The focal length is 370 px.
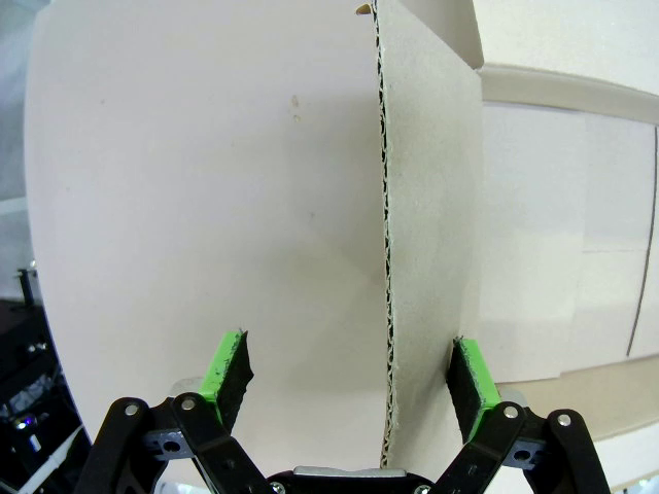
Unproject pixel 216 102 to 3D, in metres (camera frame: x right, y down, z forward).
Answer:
(-0.093, -0.124, 0.281)

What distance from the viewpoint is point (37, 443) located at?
109.5cm

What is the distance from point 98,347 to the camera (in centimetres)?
35.0

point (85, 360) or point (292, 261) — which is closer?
point (292, 261)

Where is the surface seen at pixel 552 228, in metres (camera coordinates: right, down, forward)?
(0.184, -0.020, 0.272)

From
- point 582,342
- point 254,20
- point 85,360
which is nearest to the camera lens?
point 254,20

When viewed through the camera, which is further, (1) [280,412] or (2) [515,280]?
(1) [280,412]

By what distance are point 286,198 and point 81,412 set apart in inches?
15.47

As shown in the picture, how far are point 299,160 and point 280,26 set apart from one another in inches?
4.49

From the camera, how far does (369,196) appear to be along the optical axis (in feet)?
0.94

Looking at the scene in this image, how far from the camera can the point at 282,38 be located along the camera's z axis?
26.5 centimetres

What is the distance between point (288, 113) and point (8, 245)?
1.87 m

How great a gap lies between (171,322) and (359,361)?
0.591 ft

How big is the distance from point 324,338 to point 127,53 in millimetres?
321

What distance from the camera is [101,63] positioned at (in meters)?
0.28

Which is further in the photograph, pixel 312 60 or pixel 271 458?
pixel 271 458

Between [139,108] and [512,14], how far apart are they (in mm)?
299

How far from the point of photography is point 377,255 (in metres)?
0.30

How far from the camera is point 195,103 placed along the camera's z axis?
283 mm

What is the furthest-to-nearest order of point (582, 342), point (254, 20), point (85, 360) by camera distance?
point (85, 360) → point (582, 342) → point (254, 20)

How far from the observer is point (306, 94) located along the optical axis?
27.4 cm

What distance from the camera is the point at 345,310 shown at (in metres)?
0.31

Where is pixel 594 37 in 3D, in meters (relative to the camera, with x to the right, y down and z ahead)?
(0.151, -0.123, 0.148)
